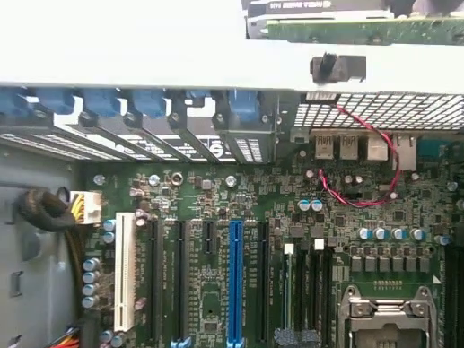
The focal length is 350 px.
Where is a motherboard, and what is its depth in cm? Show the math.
Pixel: (223, 263)
Edge pixels: (85, 286), (445, 263)
Apparent size = √((445 − 85)² + (286 − 263)²) = 361 px
Physical size ≈ 27.4 cm
Depth = focal length × physical size / apparent size = 350 × 27.4 / 361 = 26.6 cm
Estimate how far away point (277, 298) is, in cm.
27.1
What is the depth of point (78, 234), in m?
0.261
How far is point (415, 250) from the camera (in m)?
0.274
